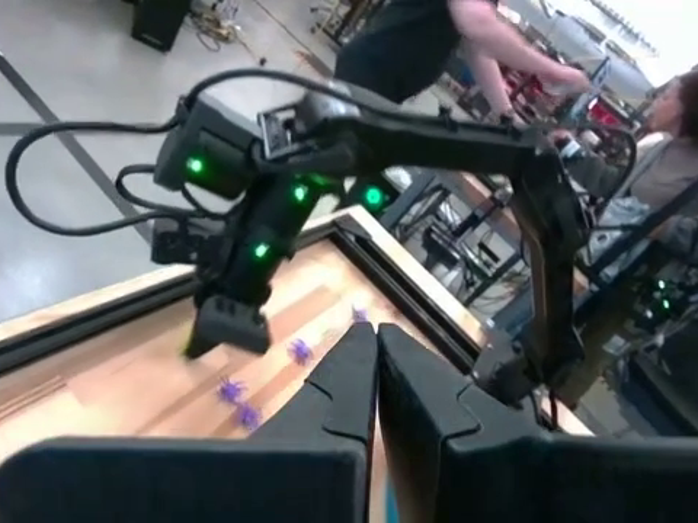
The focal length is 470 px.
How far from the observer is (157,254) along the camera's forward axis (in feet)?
1.24

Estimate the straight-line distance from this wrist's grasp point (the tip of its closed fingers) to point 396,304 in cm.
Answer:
65.1

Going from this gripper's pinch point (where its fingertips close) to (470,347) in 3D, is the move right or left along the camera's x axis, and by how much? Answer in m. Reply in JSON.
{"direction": "right", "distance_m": 0.189}

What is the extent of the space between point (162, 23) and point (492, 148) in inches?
129.23

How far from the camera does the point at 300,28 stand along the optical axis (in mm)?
5639

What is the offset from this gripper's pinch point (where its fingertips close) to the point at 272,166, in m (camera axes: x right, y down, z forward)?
(-0.064, -0.091, 0.240)

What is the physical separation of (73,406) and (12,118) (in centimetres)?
197.0

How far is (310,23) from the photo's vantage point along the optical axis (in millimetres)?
5970

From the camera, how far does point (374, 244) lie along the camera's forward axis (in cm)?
82.1

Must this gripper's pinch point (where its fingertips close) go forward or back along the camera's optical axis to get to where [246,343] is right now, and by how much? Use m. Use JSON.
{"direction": "forward", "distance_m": 0.255}

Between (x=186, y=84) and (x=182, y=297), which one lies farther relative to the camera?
(x=186, y=84)

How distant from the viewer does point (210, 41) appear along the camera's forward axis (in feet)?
12.47

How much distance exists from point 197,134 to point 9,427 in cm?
24.5

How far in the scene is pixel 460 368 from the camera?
729 mm

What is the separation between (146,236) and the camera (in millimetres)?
1813

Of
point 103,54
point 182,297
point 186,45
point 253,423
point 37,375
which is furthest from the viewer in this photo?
point 186,45

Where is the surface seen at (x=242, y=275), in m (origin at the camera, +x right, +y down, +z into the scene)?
(-0.091, 0.012, 0.400)

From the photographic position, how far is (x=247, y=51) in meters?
4.12

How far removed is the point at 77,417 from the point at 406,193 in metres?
1.62

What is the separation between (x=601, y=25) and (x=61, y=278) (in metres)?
5.20

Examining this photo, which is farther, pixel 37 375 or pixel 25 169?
pixel 25 169

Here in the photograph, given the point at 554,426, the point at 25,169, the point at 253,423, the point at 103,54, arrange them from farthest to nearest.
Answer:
the point at 103,54 > the point at 25,169 > the point at 554,426 > the point at 253,423

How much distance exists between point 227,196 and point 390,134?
136mm

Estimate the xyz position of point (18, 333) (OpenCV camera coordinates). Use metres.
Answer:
(-0.253, 0.055, 0.349)

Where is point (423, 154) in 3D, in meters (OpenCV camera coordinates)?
(0.061, -0.088, 0.389)

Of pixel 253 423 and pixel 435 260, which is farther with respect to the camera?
pixel 435 260

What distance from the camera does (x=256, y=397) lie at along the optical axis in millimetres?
467
